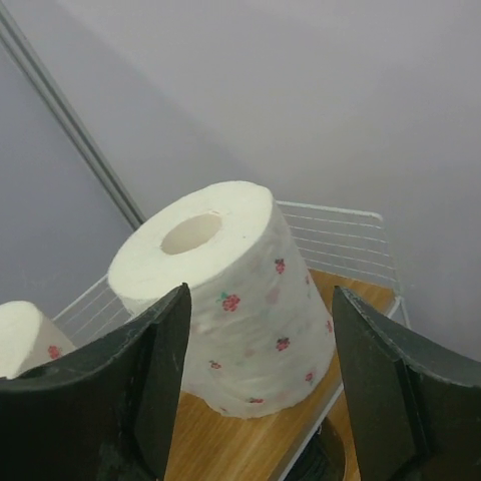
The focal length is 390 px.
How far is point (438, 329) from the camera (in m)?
0.599
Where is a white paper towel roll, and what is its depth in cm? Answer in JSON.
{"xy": [261, 343], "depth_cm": 21.6}
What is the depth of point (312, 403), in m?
0.244
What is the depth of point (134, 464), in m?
0.086
